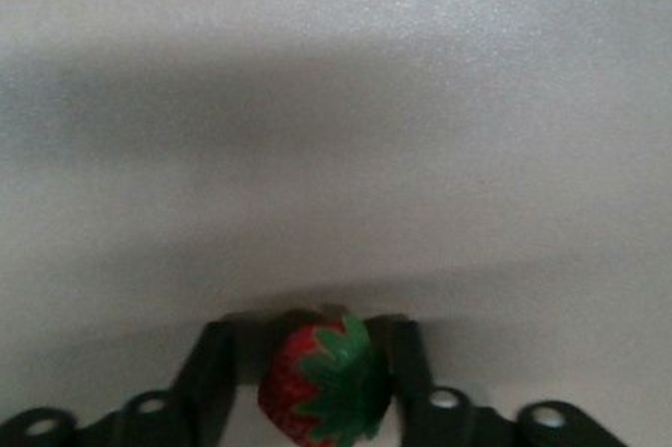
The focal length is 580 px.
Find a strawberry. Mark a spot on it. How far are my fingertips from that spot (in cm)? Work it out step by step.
Where the fingertips would meet: at (312, 351), depth ≈ 16.4 cm
Strawberry: at (325, 389), depth ≈ 13.3 cm
Ahead = object depth − fingertip depth = 13.3 − 16.4 = -3.1 cm
Right of the fingertips ≈ 0.5 cm
Down from the fingertips ≈ -0.3 cm
Total distance = √(ahead² + right² + down²) = √((-3.1)² + 0.5² + (-0.3)²) = 3.2 cm
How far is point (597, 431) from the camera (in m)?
0.104
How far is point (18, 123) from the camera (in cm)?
14.5
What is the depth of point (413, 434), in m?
0.105
